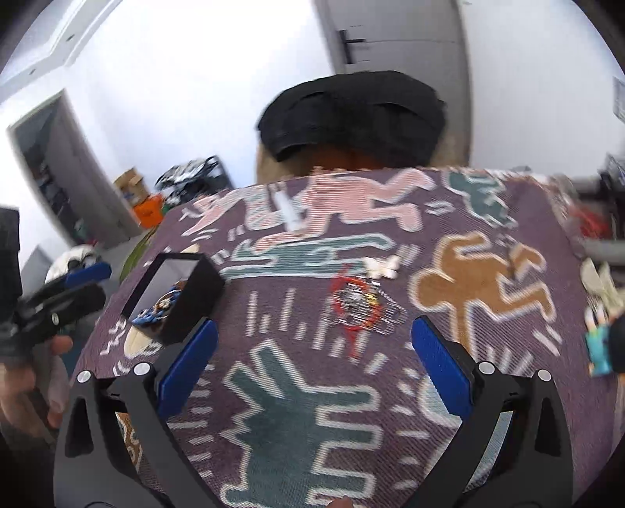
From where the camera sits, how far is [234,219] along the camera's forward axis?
421 millimetres

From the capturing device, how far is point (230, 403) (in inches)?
7.55

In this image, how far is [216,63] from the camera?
1.180 metres

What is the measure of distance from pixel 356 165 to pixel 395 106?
187 mm

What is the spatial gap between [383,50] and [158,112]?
1.770 m

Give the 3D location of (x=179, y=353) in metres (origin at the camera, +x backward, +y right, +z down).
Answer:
(-0.077, -0.052, 0.040)

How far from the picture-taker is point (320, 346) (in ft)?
0.719

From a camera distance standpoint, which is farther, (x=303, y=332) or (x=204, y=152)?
(x=204, y=152)

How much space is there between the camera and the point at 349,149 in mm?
550

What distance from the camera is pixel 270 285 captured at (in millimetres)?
290

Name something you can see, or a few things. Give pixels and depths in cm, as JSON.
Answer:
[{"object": "butterfly", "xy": [385, 267], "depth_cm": 25.7}]

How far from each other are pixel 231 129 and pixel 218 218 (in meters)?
1.485

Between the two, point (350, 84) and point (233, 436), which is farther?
point (350, 84)

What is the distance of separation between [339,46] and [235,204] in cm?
132.6

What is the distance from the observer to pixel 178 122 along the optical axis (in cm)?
152.8

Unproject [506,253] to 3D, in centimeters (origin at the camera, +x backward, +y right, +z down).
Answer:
(-22.2, 23.5, 0.4)

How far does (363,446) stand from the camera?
0.142 metres

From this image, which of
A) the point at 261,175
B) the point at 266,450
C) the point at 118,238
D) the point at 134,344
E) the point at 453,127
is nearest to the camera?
the point at 266,450
